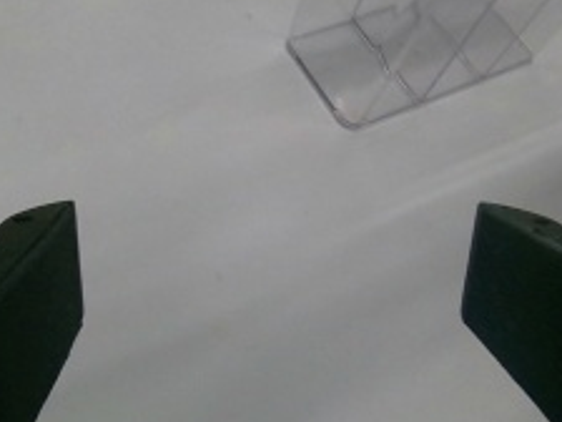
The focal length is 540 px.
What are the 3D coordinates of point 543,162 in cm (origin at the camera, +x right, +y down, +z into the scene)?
(12.4, -2.3, 26.9)

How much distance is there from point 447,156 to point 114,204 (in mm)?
151

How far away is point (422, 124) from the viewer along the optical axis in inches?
10.35

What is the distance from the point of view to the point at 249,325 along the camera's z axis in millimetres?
197

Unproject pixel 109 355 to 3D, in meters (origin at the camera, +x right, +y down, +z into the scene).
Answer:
(-0.059, 0.049, 0.180)

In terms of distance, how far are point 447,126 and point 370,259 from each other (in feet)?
0.281

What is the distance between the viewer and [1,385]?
0.070 metres

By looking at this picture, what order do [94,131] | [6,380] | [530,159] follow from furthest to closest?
1. [530,159]
2. [94,131]
3. [6,380]

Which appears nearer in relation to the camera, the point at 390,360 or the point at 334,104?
the point at 390,360

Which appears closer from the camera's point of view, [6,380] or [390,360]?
[6,380]

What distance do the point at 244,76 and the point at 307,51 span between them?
3.6cm

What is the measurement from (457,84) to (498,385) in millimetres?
142

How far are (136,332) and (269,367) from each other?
0.049 metres

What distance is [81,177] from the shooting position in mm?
209

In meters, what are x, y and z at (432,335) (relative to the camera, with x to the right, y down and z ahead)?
(0.058, 0.048, 0.212)

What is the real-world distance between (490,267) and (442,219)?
0.463ft

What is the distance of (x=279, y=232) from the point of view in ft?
0.714

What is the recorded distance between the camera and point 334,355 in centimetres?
19.9

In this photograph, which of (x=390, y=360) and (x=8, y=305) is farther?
(x=390, y=360)

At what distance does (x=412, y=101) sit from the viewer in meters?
0.265

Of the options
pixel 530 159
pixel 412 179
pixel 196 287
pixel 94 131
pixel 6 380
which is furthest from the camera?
pixel 530 159

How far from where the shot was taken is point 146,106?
232 millimetres

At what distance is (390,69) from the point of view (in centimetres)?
23.4
